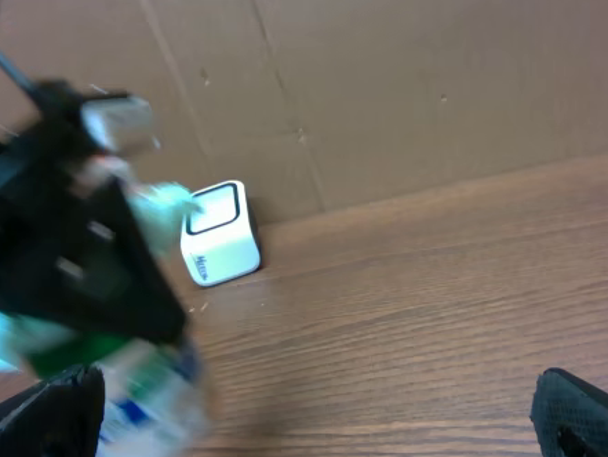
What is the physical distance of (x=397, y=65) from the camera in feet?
1.786

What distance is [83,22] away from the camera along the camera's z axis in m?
0.600

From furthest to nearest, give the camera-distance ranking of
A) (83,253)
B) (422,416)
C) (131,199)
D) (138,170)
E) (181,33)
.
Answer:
(138,170) > (181,33) > (422,416) > (131,199) > (83,253)

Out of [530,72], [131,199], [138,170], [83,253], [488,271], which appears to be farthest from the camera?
[138,170]

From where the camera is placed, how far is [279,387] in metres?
0.371

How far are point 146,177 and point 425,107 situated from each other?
427mm

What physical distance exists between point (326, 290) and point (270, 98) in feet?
0.908

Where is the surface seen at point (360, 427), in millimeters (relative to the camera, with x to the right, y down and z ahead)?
(40, 138, 310)

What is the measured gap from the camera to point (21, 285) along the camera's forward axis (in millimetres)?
153

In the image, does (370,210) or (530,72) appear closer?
(530,72)

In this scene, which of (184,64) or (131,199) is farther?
(184,64)

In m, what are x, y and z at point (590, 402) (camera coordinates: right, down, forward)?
(0.049, 0.030, 0.074)

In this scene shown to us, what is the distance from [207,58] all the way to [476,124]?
0.359 m

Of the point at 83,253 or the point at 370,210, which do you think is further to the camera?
the point at 370,210

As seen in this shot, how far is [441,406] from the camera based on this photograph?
30.2 cm

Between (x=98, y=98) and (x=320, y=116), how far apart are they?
39.8 centimetres

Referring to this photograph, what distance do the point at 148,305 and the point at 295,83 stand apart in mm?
447

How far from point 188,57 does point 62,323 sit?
20.00 inches

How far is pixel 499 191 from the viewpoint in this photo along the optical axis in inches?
21.38

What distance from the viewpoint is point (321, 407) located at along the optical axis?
0.337 meters

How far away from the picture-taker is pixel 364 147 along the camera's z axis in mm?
604

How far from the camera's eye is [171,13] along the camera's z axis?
57.0cm

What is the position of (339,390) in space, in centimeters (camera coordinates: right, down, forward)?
(2.8, 12.5, 34.6)
